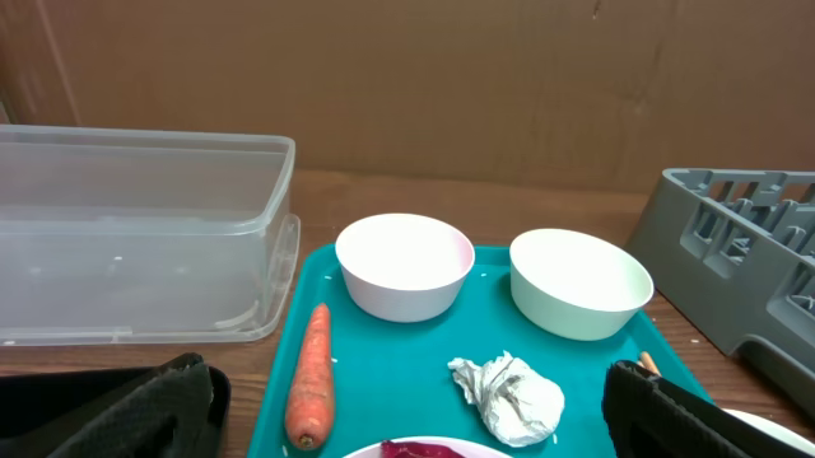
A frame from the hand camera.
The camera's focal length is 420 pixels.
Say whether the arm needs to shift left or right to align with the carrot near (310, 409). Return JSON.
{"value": "left"}

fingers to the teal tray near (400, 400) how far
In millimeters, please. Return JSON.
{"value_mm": 201}

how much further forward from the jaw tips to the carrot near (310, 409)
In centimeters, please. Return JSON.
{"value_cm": 9.5}

